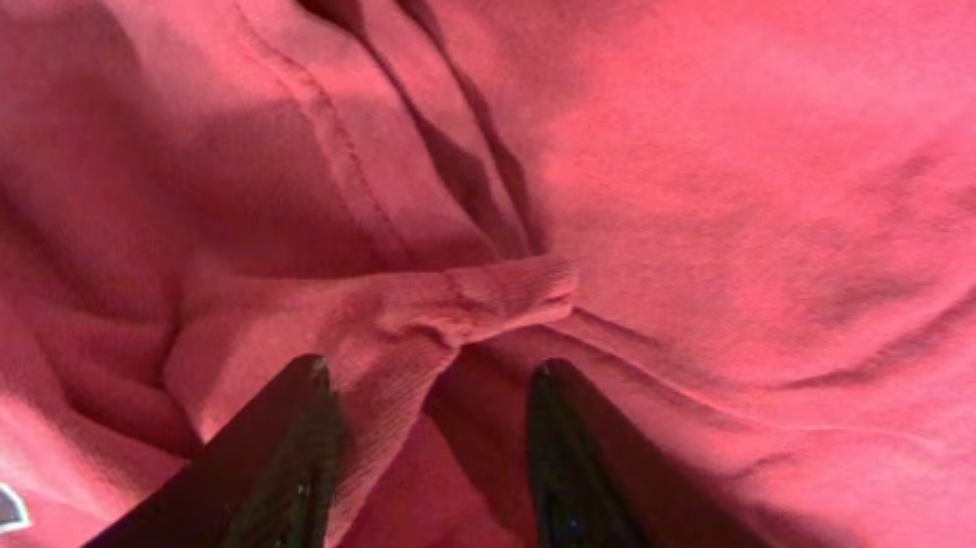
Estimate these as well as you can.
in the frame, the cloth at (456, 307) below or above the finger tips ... above
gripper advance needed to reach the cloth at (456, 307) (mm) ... 25
